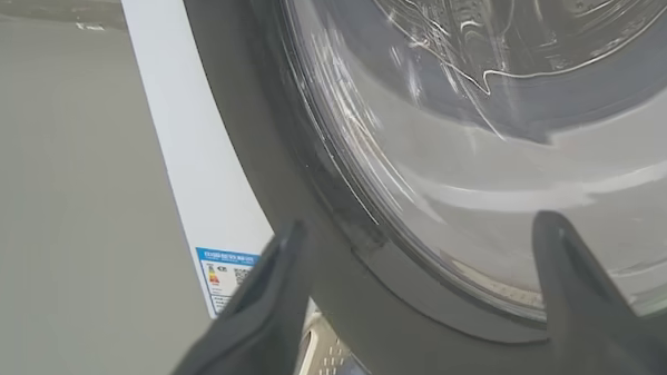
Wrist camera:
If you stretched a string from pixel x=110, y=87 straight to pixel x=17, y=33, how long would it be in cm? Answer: 30.5 cm
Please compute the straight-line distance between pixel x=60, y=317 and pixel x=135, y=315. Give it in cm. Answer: 7.8 cm
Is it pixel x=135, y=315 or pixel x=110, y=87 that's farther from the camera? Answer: pixel x=110, y=87
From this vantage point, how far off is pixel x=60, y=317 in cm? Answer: 67.5 cm
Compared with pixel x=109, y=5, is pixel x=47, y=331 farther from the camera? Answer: no
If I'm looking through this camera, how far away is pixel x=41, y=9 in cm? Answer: 114.8 cm
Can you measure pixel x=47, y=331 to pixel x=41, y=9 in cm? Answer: 74.2 cm
